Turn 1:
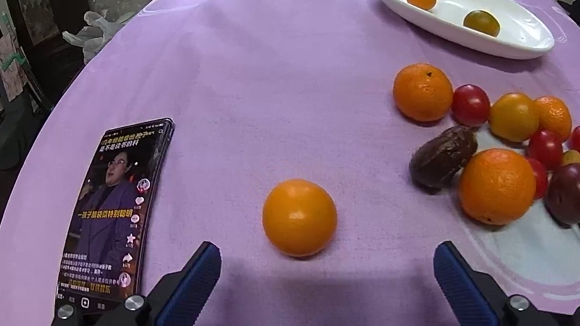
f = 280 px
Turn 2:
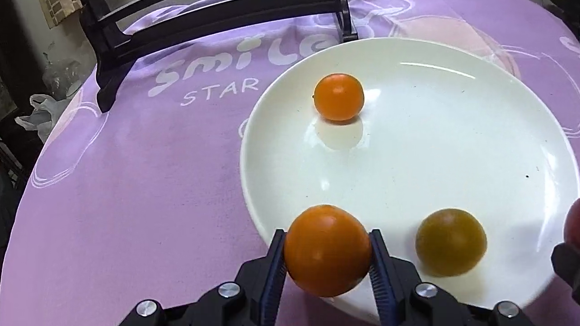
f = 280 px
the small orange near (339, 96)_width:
4.0 centimetres.
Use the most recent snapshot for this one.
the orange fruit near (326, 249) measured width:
3.5 centimetres.
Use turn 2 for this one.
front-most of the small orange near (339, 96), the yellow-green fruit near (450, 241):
The yellow-green fruit.
